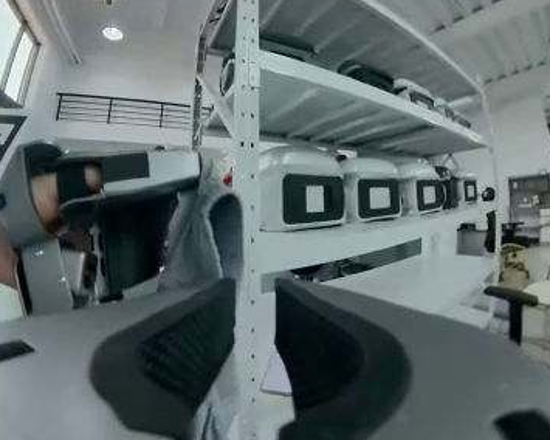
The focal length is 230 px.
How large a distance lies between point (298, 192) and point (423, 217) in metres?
0.581

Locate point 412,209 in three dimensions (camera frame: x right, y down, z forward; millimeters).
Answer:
(622, -23, 999)

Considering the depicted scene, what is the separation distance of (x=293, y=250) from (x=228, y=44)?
0.975 m

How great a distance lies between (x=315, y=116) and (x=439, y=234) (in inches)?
70.92

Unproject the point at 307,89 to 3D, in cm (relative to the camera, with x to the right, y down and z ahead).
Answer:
(9.2, -33.9, 54.8)

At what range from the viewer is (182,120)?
5.550 meters

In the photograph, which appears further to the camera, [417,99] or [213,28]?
[417,99]

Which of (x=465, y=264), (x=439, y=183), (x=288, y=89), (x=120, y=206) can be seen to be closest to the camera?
(x=120, y=206)

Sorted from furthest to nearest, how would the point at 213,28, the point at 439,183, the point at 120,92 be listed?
the point at 120,92, the point at 439,183, the point at 213,28

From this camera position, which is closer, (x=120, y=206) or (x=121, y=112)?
(x=120, y=206)

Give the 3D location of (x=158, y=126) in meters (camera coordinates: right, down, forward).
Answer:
(-3.079, -2.362, 5.355)

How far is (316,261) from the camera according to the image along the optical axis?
529 mm

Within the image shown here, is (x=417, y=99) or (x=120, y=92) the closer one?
(x=417, y=99)

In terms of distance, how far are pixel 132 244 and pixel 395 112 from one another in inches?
33.22

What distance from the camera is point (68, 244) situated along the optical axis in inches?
5.44

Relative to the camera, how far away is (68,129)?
14.287 feet

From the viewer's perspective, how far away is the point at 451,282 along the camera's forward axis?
123.3 centimetres

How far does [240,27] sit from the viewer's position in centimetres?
39.8

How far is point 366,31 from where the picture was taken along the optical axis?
78.7 centimetres

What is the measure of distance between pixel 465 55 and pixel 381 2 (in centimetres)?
151.3

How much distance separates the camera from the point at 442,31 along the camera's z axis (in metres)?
1.770

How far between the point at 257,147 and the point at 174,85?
22.210ft

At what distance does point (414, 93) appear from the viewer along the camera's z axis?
947 millimetres
